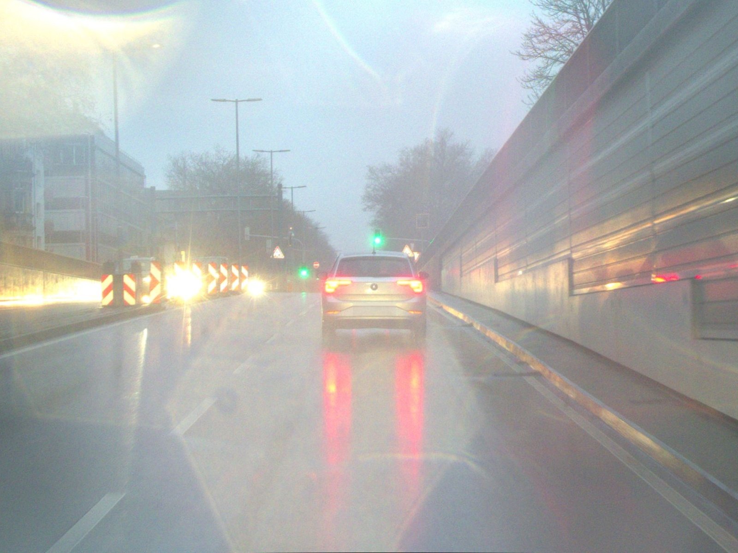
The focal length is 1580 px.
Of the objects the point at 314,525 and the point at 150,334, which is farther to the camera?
the point at 150,334

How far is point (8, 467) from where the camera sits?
1049 centimetres

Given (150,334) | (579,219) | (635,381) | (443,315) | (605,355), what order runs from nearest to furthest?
(635,381) < (605,355) < (579,219) < (443,315) < (150,334)

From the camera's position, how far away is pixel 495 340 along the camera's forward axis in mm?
24523

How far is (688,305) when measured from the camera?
13592 millimetres

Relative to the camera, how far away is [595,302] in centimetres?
1961

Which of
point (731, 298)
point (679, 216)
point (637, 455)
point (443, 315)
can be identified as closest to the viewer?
point (637, 455)

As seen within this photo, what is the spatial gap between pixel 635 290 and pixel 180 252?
23747mm

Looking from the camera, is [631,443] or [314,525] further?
[631,443]

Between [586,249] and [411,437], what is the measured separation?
521 cm

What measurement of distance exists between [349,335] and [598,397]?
10284 mm

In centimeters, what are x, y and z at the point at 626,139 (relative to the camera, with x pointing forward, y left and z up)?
(1726, -281, 149)

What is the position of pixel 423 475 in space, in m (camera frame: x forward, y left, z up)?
(24.30, -0.83, -3.04)

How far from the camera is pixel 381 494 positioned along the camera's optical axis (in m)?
24.3

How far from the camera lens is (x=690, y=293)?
1356 cm

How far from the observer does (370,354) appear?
2446 cm

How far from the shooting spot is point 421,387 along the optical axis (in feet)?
80.3

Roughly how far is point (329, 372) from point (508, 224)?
10047 mm

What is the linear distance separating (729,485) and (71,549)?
3871mm

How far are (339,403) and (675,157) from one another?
11.0m

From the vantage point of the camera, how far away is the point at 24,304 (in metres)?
36.3

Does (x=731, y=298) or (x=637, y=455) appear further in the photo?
(x=731, y=298)

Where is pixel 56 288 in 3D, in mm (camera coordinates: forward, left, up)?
(38218, 7554, -278)
